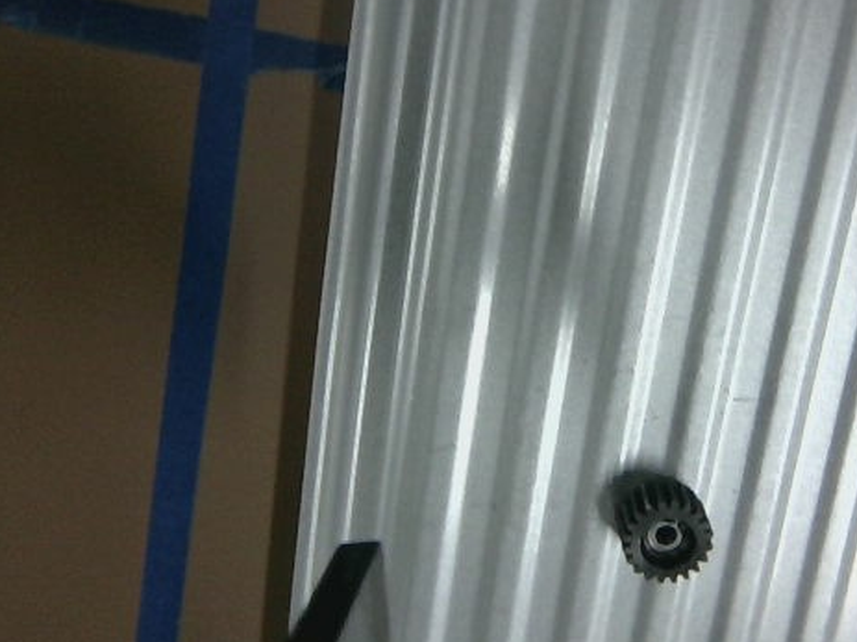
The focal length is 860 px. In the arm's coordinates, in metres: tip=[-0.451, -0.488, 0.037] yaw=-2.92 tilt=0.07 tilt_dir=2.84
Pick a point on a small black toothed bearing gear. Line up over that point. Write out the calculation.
Small black toothed bearing gear: pixel (663, 528)
Going straight down, the gripper lands at: (594, 458)
Error right in the picture ≈ 0.016 m
Error up in the picture ≈ -0.017 m
Picture right, in the arm's axes = (cos(yaw), sin(yaw)) = (cos(-2.92), sin(-2.92)) = (-0.976, -0.220)
Picture up, in the arm's axes = (-sin(yaw), cos(yaw)) = (0.220, -0.976)
Move = error right · picture right + error up · picture up = 0.016 · (-0.976, -0.220) + (-0.017) · (0.220, -0.976) = (-0.019, 0.013) m
Goal = tip + move = (-0.451, -0.488) + (-0.019, 0.013) = (-0.470, -0.475) m
Length of the move = √((-0.019)² + 0.013²) = 0.023 m
Lined up already (within 0.02 m)? 0.023 ≥ 0.02, so no
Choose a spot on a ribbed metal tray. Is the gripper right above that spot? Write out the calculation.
Ribbed metal tray: pixel (743, 163)
Going straight down, the gripper lands at: (594, 458)
Error right in the picture ≈ 0.035 m
Error up in the picture ≈ 0.070 m
Picture right, in the arm's axes = (cos(yaw), sin(yaw)) = (cos(-2.92), sin(-2.92)) = (-0.976, -0.220)
Picture up, in the arm's axes = (-sin(yaw), cos(yaw)) = (0.220, -0.976)
Move = error right · picture right + error up · picture up = 0.035 · (-0.976, -0.220) + 0.070 · (0.220, -0.976) = (-0.019, -0.076) m
Goal = tip + move = (-0.451, -0.488) + (-0.019, -0.076) = (-0.470, -0.564) m
Length of the move = √((-0.019)² + (-0.076)²) = 0.078 m
Lined up (within 0.02 m)? 0.078 ≥ 0.02, so no
